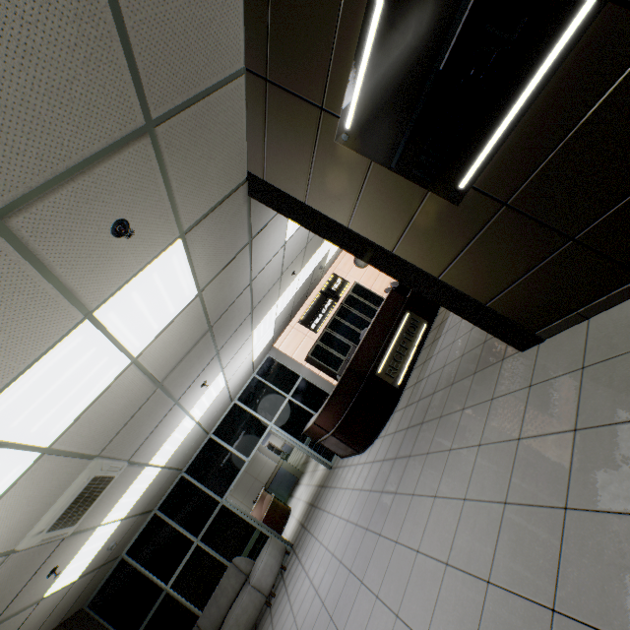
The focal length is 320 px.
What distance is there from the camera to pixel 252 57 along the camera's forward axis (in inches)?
92.5

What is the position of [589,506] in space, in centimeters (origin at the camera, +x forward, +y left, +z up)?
(169, -147, -103)

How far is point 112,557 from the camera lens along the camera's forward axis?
6559 mm

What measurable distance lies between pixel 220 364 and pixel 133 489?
2510 millimetres

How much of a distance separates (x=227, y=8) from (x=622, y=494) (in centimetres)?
356

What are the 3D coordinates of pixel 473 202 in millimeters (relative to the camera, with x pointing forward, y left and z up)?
(2307, -1164, 825)

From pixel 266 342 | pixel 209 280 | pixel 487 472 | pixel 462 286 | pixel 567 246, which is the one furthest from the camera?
pixel 266 342

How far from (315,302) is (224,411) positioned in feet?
14.9

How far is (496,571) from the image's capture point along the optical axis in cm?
200

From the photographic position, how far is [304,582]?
532 centimetres

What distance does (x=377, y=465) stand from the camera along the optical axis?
523 cm

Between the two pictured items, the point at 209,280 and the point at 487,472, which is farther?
the point at 209,280

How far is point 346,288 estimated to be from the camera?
37.2 ft

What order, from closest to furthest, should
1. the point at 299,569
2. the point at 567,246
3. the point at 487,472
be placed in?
the point at 567,246, the point at 487,472, the point at 299,569

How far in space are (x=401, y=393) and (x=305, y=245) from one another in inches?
144

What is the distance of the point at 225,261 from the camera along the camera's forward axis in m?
3.88

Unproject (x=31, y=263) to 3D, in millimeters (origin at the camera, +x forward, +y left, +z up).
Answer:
(1778, 1603, 292)

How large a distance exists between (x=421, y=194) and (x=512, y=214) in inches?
25.6

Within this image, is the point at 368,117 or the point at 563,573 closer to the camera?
the point at 563,573

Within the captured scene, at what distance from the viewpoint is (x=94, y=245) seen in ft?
6.79

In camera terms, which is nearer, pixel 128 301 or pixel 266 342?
pixel 128 301

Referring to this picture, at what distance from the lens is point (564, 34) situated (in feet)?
4.77

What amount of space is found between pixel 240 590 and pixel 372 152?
29.0 ft
